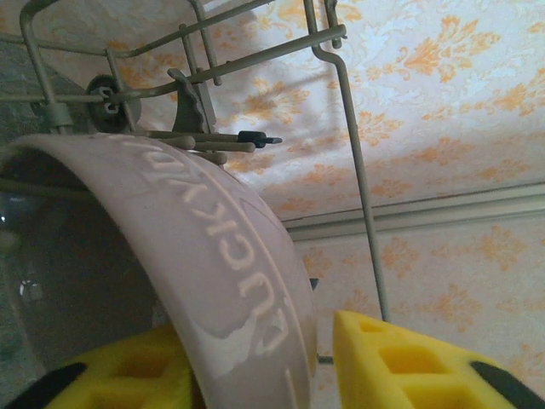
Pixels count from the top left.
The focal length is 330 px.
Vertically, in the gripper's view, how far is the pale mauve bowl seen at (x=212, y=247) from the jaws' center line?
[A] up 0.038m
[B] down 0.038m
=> A
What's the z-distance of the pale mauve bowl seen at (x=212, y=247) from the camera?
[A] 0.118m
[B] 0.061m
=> B
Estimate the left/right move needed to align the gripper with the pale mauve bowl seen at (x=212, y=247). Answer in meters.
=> left 0.012m
